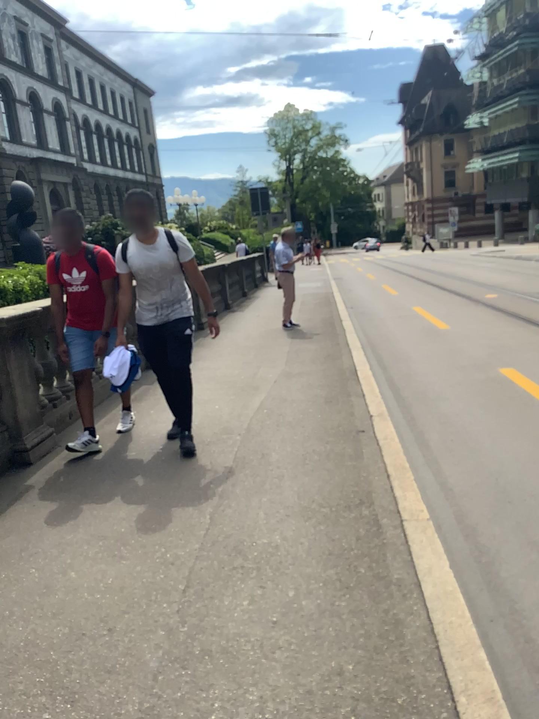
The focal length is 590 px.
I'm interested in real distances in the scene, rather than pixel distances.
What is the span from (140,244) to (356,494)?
7.44 feet

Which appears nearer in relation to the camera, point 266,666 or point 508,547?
point 266,666

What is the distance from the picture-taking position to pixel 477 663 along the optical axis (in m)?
2.01

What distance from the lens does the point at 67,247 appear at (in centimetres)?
421

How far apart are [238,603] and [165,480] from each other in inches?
56.8

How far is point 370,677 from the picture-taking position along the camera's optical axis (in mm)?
1946

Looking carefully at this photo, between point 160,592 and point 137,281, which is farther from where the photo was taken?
point 137,281

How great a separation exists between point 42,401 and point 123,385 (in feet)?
2.13

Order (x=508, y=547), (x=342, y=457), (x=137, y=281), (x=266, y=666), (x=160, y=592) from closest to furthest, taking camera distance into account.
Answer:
(x=266, y=666), (x=160, y=592), (x=508, y=547), (x=342, y=457), (x=137, y=281)

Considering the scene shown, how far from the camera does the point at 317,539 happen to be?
289 cm

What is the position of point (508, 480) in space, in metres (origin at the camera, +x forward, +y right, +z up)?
(3.56, 1.44, -0.77)

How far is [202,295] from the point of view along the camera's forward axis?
4.28m

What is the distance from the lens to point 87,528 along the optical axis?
124 inches

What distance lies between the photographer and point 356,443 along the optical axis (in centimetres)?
412

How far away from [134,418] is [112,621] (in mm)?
2713

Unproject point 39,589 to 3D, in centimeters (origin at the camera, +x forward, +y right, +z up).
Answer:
(262, -101, -105)

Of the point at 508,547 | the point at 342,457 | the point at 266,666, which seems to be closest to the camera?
the point at 266,666

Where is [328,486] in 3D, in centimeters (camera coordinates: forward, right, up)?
(349, 35, -79)

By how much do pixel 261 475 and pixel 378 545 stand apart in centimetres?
111

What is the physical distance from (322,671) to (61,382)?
3142 mm

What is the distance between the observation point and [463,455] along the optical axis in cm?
402

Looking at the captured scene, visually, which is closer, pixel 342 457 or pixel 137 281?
pixel 342 457

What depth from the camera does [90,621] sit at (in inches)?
93.4
